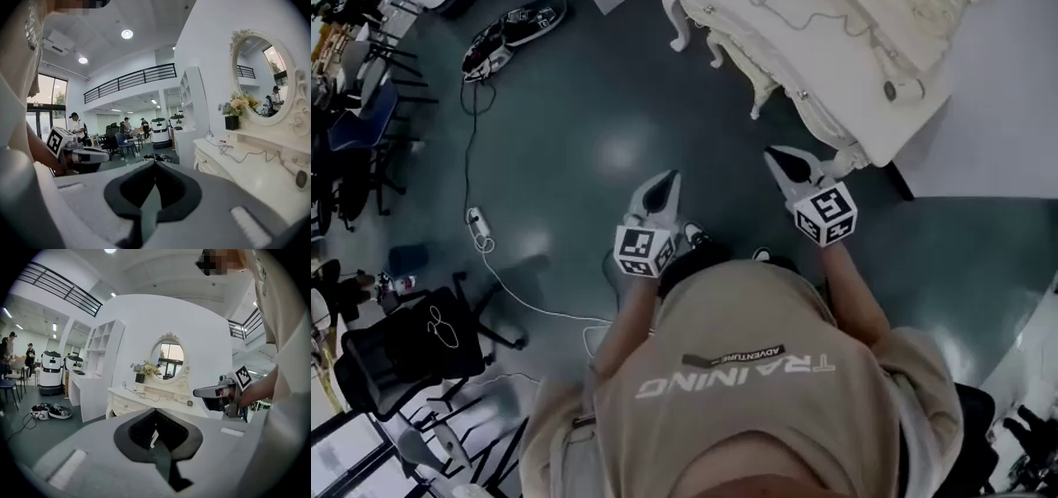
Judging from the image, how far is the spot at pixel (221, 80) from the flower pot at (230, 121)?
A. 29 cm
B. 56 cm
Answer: B.
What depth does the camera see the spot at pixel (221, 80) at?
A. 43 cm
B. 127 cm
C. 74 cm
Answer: C.
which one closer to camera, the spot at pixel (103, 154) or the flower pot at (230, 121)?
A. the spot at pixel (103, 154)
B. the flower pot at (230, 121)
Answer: A.
